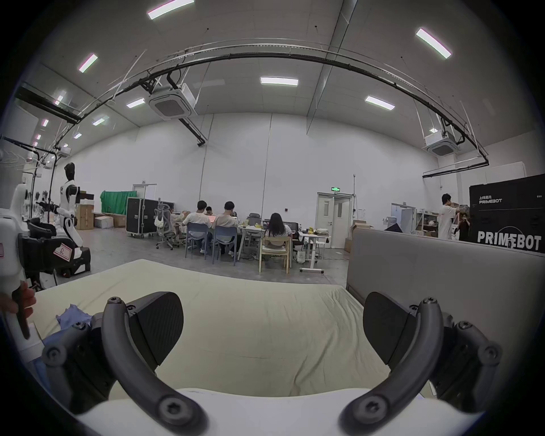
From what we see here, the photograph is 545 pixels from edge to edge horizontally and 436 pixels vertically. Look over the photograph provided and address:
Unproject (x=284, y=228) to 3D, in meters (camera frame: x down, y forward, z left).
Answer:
(0.182, 2.893, -0.226)

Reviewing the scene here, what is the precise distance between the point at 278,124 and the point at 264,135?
0.811 metres

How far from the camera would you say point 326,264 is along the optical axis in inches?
149.85

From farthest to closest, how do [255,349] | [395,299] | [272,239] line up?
1. [272,239]
2. [395,299]
3. [255,349]

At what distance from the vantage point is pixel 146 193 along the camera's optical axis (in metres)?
6.124

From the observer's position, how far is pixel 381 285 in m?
0.747

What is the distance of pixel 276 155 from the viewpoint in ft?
20.125

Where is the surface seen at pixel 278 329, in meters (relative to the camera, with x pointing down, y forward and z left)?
(0.546, 0.672, -0.028)

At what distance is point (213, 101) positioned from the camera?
17.120ft

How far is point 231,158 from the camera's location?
6.133 meters

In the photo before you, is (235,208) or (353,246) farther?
(235,208)

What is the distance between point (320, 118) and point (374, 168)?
10.837 ft

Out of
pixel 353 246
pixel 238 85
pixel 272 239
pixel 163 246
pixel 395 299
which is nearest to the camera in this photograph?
pixel 395 299

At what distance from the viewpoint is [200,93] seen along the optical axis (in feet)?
15.060

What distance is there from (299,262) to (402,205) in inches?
249.88

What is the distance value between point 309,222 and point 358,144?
14.044 ft

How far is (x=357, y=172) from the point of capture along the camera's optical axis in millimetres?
6154

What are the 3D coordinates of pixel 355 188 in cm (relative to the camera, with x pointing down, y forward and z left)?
(-127.0, 616.4, -350.3)

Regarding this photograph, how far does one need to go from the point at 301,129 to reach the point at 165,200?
6.642 meters

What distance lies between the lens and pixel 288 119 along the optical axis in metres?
6.128

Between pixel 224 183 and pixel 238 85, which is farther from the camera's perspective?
pixel 224 183

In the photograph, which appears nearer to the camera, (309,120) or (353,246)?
(353,246)

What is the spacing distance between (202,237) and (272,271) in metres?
1.690
